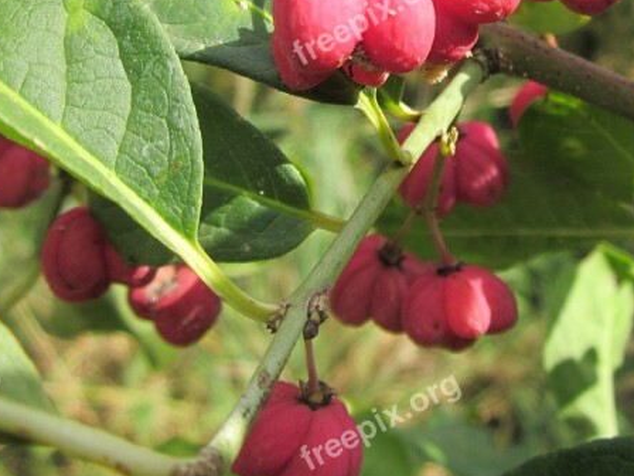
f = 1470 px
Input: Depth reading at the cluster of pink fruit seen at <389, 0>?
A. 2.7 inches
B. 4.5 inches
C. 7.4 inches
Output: B
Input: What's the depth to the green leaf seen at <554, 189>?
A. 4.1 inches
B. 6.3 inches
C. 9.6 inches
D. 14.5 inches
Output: B
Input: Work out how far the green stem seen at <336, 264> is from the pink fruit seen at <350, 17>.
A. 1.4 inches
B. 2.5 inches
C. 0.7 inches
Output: C
